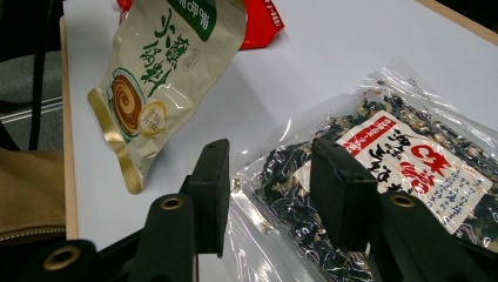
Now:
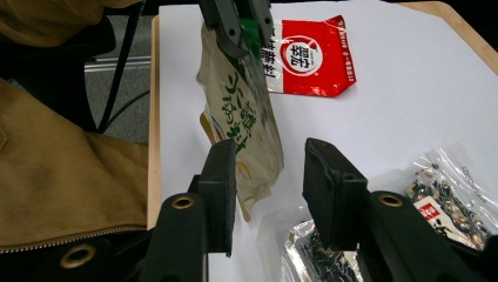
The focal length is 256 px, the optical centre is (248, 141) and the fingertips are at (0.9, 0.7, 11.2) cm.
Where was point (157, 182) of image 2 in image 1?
[75, 169]
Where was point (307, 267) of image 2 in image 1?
[264, 214]
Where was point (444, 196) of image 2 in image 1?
[397, 107]
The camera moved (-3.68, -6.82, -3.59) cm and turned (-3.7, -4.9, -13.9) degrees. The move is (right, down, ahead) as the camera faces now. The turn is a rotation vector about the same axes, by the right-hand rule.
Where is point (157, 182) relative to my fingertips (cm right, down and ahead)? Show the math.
In image 1: (75, 169)
Lens distortion: small
With the camera's turn undone = (75, 169) rotated by (3.7, 4.9, 13.9) degrees = (105, 114)
Disparity in y = 114 - 182 = -68 px
Pixels from centre = 114 - 141 = -27 px
Depth = (focal length × move down - pixels from centre × move ahead) / disparity = (256 × (-6.82) - (-27) × (-3.59)) / (-68) = (-1745.92 - 96.93) / (-68) = -1842.85 / (-68) = 27.1 cm
Right of the camera = (x - centre x) × depth / focal length = (157 - 248) × 27.1 / 256 = -9.6 cm
Down from the camera = (y - centre y) × depth / focal length = (182 - 141) × 27.1 / 256 = 4.3 cm
From the fingertips = (right, down, depth) - fingertips = (-9.6, 4.3, 27.1) - (0.9, 0.7, 11.2) = (-10.5, 3.6, 15.9) cm
Between the fingers? no
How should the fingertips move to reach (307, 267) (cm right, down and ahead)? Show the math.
In image 1: (264, 214)
Lens distortion: small
With the camera's turn undone = (264, 214) rotated by (3.7, 4.9, 13.9) degrees = (270, 201)
Disparity in y = 201 - 267 = -66 px
Pixels from centre = 201 - 141 = 60 px
Depth = (focal length × move down - pixels from centre × move ahead) / disparity = (256 × (-6.82) - 60 × (-3.59)) / (-66) = (-1745.92 - (-215.4)) / (-66) = -1530.52 / (-66) = 23.2 cm
Right of the camera = (x - centre x) × depth / focal length = (307 - 248) × 23.2 / 256 = 5.3 cm
Down from the camera = (y - centre y) × depth / focal length = (267 - 141) × 23.2 / 256 = 11.4 cm
From the fingertips = (right, down, depth) - fingertips = (5.3, 11.4, 23.2) - (0.9, 0.7, 11.2) = (4.4, 10.7, 12.0) cm
Between the fingers? no
